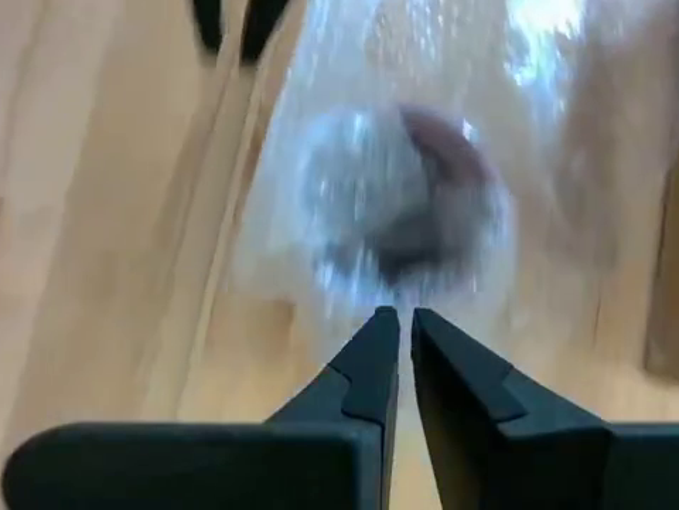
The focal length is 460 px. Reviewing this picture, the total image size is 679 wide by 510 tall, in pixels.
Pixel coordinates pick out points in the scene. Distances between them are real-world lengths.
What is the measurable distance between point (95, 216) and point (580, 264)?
0.28 m

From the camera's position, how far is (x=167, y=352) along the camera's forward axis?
10.14 inches

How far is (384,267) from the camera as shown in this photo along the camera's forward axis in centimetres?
26.2

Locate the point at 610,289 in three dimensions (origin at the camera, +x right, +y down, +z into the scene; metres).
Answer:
(0.163, 0.021, 0.264)

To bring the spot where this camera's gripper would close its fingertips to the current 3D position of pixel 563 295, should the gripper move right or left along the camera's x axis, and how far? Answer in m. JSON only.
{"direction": "right", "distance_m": 0.115}

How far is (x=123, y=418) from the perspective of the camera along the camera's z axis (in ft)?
0.83

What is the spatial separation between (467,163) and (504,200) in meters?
0.03

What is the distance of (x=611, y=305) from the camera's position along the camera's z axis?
26.3cm

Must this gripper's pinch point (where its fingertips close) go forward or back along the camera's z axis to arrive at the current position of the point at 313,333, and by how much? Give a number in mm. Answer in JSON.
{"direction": "forward", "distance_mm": 151}

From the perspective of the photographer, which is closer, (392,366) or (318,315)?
(392,366)

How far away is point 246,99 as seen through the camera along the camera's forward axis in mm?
275

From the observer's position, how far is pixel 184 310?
26.0 cm

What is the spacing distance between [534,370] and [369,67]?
0.672 feet

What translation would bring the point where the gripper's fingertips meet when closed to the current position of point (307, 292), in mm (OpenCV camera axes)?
(-36, 2, 153)

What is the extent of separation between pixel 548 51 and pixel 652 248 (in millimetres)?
139

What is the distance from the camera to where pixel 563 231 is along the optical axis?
0.27 meters

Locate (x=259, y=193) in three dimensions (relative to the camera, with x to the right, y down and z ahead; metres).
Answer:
(-0.045, -0.035, 0.267)

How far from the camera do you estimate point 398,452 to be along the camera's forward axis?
251mm

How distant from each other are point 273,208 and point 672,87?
26.3 cm

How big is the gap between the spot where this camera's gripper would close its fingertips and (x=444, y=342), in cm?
2.5

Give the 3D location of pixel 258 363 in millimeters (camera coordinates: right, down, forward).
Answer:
(-44, 60, 257)

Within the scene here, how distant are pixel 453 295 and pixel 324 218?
0.283ft

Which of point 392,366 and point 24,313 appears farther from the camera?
point 24,313

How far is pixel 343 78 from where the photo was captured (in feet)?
0.91

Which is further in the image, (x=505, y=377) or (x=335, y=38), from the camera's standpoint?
(x=335, y=38)
